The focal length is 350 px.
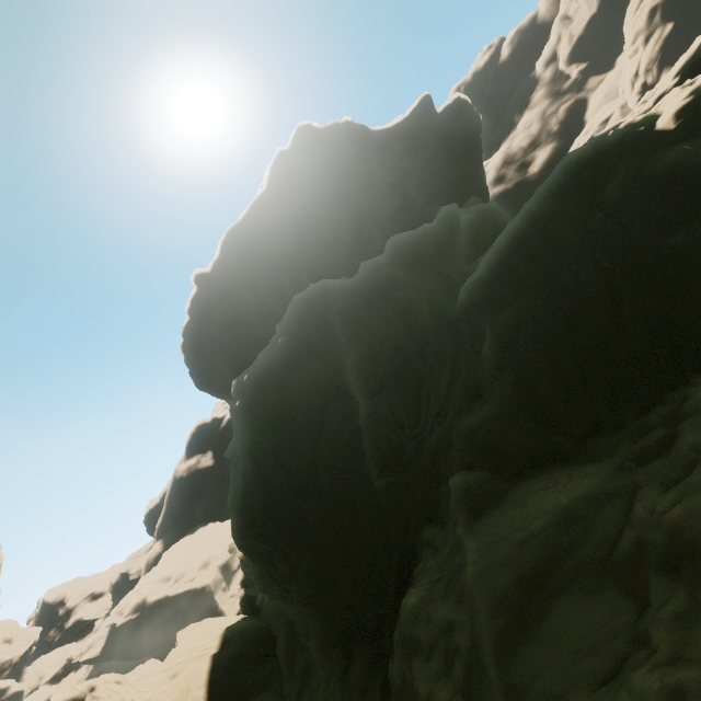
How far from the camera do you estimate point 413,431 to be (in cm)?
1631

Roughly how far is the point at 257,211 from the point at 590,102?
66.3 metres

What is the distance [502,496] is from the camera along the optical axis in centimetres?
1364

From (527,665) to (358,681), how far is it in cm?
1283

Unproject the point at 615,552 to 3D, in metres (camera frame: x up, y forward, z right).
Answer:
(-5.40, 9.36, 7.06)

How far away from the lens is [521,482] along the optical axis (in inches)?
551

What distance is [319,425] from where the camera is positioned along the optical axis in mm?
18719

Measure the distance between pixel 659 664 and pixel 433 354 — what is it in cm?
1215

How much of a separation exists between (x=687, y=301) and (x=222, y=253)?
3892 cm

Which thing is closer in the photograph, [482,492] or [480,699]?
[480,699]

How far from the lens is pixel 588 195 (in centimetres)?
1525

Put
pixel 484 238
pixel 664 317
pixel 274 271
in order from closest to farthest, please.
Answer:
pixel 664 317
pixel 484 238
pixel 274 271

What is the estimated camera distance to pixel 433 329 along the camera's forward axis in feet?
59.5

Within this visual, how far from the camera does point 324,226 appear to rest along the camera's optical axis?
3606 cm

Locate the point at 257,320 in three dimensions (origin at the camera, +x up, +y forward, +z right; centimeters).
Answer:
(351, 4088, -1079)

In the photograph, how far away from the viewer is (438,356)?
57.4 feet

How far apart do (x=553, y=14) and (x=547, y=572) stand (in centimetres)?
10820

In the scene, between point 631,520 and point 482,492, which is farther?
point 482,492

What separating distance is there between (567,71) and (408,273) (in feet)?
260

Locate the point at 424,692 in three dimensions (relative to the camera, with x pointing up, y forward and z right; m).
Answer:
(-9.37, 9.59, 2.02)

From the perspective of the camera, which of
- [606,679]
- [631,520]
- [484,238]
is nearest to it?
[606,679]

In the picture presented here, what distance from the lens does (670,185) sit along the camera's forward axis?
11.8m

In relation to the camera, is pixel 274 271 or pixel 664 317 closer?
pixel 664 317
